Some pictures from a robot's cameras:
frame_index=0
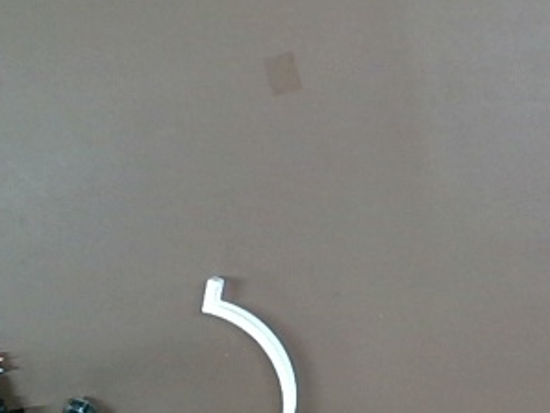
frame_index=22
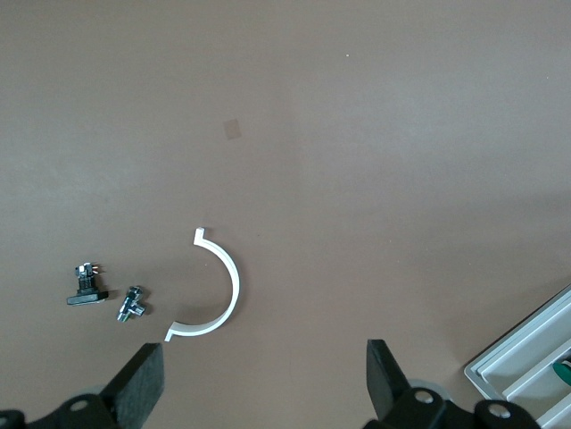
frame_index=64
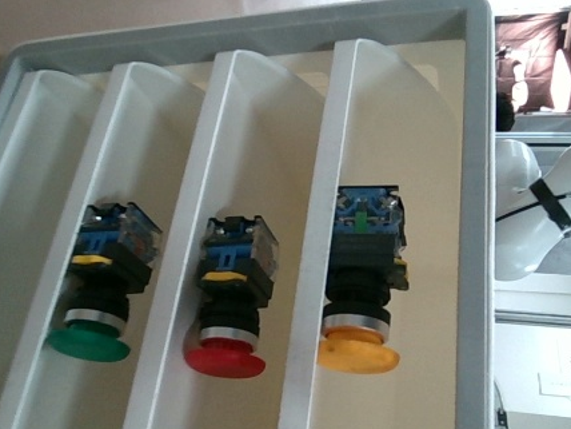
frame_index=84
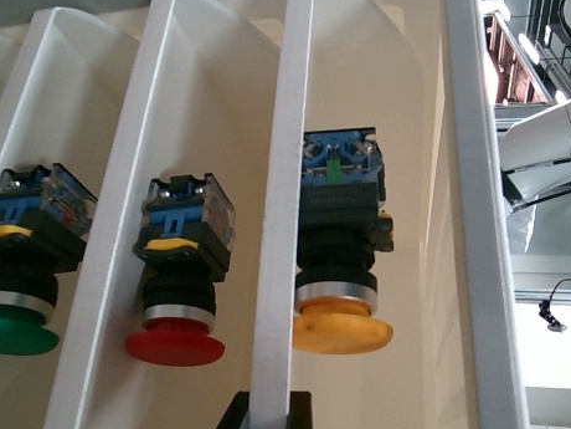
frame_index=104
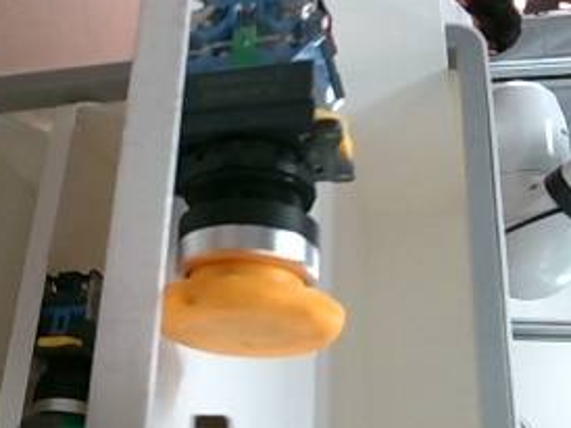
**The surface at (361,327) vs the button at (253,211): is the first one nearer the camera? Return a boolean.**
False

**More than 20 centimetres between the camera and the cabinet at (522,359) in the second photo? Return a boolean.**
True

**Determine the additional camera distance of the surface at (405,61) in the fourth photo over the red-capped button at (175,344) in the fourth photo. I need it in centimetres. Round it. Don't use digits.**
Seven centimetres

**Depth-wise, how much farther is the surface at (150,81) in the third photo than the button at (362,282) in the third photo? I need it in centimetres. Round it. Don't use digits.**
Nine centimetres

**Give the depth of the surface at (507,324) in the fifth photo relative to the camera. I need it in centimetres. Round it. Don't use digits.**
Thirty-one centimetres

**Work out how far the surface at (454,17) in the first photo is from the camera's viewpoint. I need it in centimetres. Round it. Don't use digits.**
Fifty-four centimetres

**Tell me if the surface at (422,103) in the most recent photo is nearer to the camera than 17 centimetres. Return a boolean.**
False

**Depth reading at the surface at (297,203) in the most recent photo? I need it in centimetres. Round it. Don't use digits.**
Eighteen centimetres

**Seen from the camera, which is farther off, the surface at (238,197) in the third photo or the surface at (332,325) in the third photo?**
The surface at (238,197) in the third photo

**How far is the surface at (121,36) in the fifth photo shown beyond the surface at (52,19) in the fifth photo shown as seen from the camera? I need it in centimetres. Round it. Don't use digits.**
Thirteen centimetres

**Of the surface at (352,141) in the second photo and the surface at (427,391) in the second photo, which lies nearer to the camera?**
The surface at (427,391) in the second photo

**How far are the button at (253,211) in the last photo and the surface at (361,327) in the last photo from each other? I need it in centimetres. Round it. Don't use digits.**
Eighteen centimetres

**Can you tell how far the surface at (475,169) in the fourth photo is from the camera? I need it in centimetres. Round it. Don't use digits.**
Fifteen centimetres

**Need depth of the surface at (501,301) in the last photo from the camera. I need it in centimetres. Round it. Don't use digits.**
Thirty-two centimetres

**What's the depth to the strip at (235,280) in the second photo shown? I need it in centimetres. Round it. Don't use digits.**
Fifty-six centimetres

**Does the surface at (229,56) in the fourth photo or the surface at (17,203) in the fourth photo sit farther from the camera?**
The surface at (229,56) in the fourth photo

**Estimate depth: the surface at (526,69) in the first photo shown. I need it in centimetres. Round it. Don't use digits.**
Fifty-four centimetres

